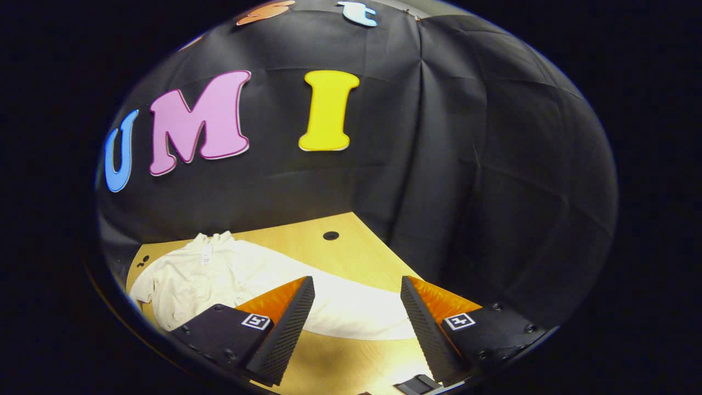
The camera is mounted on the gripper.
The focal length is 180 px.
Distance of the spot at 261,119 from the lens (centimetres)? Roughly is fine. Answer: I'd say 41 cm.
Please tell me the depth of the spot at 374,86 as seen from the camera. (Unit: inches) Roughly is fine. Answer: Maybe 20 in.
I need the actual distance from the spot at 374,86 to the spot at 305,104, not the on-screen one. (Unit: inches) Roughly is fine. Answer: Straight line: 11 in.
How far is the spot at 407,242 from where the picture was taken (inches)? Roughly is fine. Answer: I'd say 27 in.
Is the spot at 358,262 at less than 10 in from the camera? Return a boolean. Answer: false
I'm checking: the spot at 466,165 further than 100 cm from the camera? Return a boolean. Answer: false
